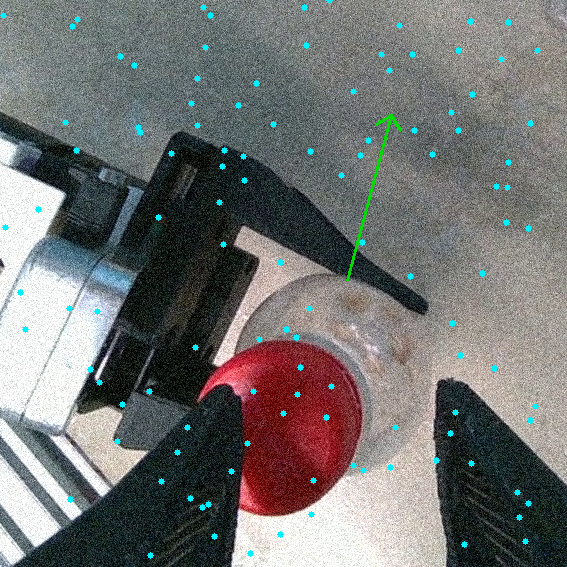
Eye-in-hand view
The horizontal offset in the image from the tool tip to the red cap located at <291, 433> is 9 millimetres to the left.
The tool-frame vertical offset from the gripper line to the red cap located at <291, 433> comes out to 8 millimetres down.
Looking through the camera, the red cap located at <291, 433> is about 101 millimetres away.
